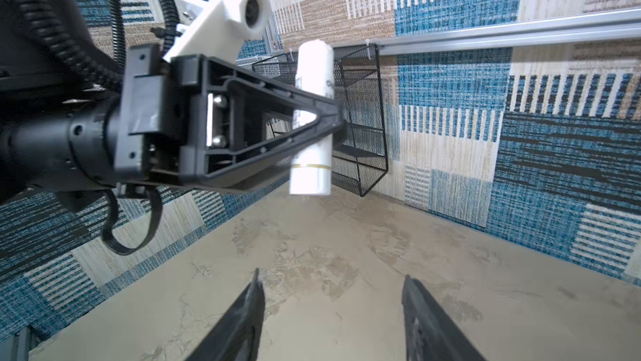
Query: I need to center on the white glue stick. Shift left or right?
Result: That's left.
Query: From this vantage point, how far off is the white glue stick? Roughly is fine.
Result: 0.14 meters from the camera.
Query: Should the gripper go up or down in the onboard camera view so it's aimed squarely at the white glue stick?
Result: Up, in the camera frame.
